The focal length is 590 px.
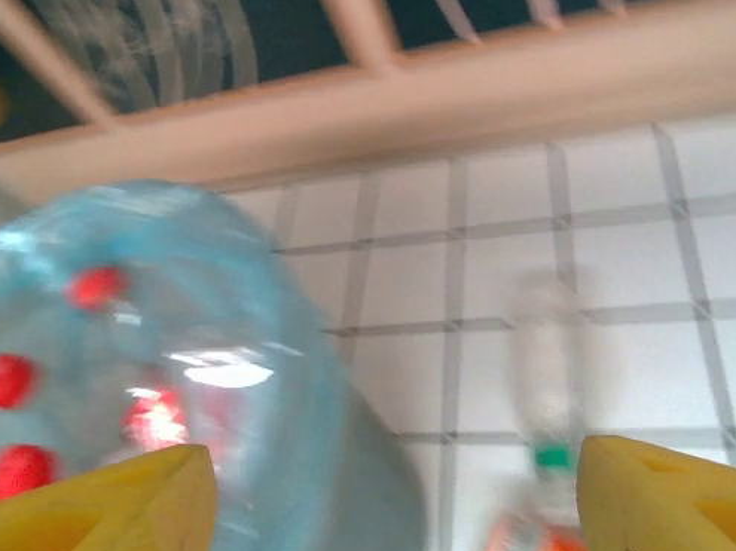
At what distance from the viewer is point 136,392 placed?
322mm

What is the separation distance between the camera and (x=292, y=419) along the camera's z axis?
230 mm

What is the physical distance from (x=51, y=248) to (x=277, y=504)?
206 millimetres

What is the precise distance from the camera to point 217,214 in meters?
0.27

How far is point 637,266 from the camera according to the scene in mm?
492

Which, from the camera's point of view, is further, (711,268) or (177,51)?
(177,51)

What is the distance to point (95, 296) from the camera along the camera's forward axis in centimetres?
34.2

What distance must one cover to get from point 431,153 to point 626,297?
0.873 feet

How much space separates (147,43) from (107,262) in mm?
353

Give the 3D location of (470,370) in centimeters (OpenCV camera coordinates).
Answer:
(8.7, 8.0, 49.6)

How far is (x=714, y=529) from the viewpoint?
0.06 metres

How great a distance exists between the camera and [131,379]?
32.7cm

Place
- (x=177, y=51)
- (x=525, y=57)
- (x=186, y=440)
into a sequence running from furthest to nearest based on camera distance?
1. (x=177, y=51)
2. (x=525, y=57)
3. (x=186, y=440)

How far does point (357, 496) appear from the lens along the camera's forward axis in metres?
0.33

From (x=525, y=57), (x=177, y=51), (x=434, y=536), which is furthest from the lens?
(x=177, y=51)

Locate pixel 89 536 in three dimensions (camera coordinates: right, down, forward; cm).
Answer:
(-3.1, 2.9, 6.6)

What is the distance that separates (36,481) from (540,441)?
0.33 metres

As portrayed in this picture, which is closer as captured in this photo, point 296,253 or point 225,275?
point 225,275

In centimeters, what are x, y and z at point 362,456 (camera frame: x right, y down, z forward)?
(-0.3, 10.6, 34.8)

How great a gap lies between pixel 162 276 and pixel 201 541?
0.24m

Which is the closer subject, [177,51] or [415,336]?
[415,336]

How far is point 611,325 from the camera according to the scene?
472mm

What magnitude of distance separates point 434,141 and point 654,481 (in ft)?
2.00
